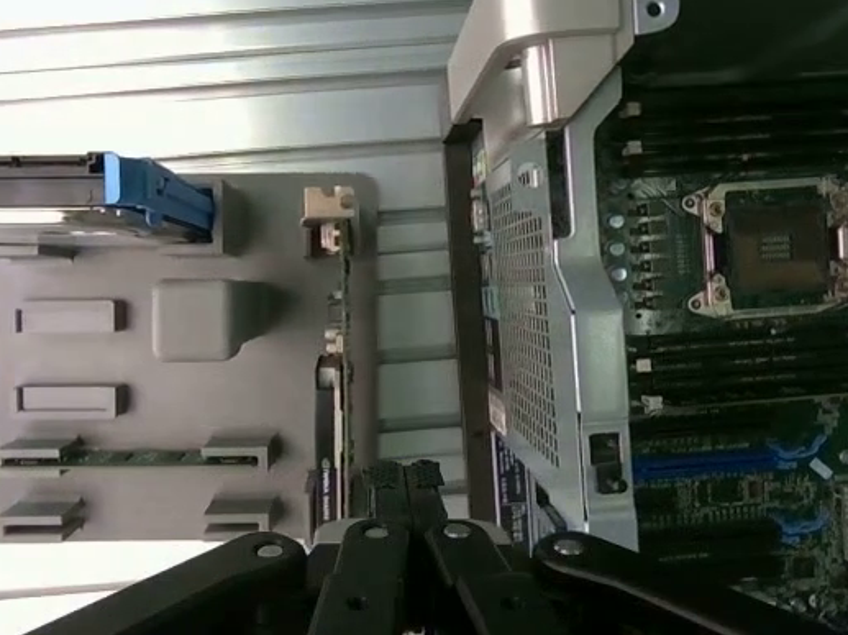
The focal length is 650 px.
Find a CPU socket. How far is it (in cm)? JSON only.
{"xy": [778, 258], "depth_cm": 35.5}
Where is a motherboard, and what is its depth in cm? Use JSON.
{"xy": [752, 204], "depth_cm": 35.5}
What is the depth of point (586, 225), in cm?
22.0
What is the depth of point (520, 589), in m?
0.09
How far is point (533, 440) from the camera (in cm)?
26.7
